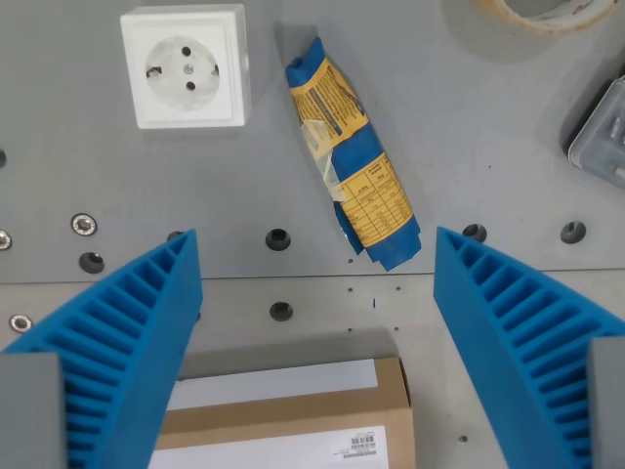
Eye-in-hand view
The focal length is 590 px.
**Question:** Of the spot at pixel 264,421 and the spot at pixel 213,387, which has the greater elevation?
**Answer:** The spot at pixel 264,421

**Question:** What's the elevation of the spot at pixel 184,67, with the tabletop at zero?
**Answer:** 3.1 cm

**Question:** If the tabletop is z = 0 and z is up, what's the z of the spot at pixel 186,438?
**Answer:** 6.3 cm

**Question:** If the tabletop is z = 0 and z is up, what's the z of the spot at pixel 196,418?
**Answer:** 5.0 cm

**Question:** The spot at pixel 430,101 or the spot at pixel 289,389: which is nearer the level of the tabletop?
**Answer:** The spot at pixel 430,101

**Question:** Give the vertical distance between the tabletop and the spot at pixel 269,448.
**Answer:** 6.5 cm

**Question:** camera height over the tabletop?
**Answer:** 38.2 cm

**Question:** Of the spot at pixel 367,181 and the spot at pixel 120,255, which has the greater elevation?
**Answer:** The spot at pixel 367,181

